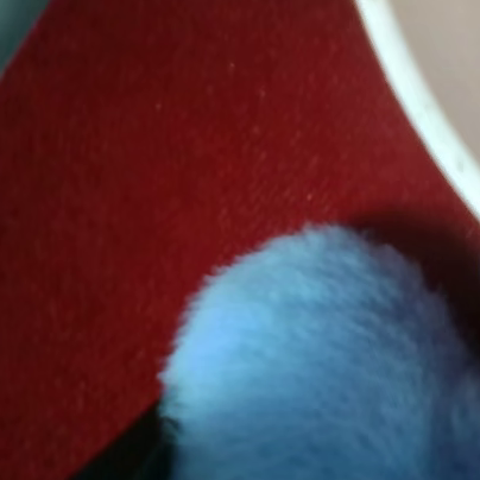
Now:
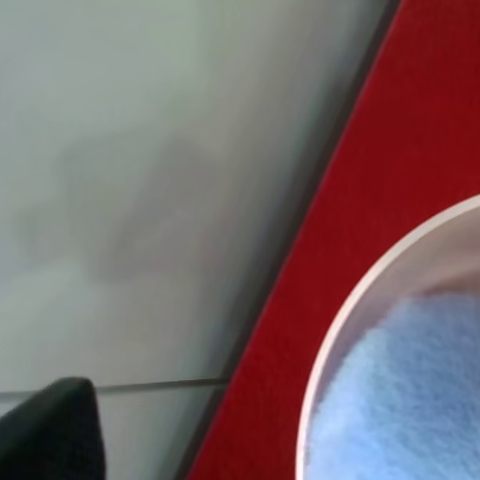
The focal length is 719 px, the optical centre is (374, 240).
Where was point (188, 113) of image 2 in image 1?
out of view
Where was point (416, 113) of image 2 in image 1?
out of view
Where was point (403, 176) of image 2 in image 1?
out of view
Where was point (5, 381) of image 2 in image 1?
out of view
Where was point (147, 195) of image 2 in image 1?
out of view
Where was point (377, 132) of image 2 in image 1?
out of view
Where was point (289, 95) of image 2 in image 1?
out of view
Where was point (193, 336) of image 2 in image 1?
out of view
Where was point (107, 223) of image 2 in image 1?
out of view
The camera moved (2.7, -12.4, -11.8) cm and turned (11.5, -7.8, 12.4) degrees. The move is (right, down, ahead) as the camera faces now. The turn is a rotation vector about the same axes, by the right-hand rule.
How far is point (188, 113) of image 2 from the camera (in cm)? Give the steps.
Same point in image 1: out of view, so can't triangulate
Depth by eye ~ 29.8 cm
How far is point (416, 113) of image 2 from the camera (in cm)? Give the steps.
Same point in image 1: out of view, so can't triangulate
Depth by eye ~ 29.6 cm
